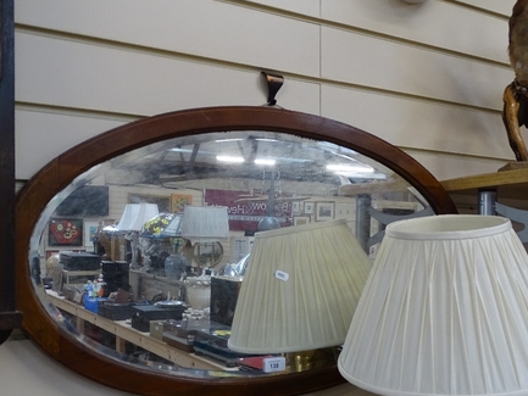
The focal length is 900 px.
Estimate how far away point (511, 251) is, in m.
1.309
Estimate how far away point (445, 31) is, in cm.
185.3
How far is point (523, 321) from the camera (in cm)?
127.8
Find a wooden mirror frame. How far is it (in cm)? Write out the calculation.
Position in the image: (151, 135)
Edge pixels: (27, 333), (378, 139)
Span in pixels = √((378 − 27)² + (333 − 139)²) = 401 px
Actual span ≈ 65.5 cm
Distance from the camera = focal length × actual span ÷ span in pixels = 900 × 65.5 ÷ 401 = 147.0 cm
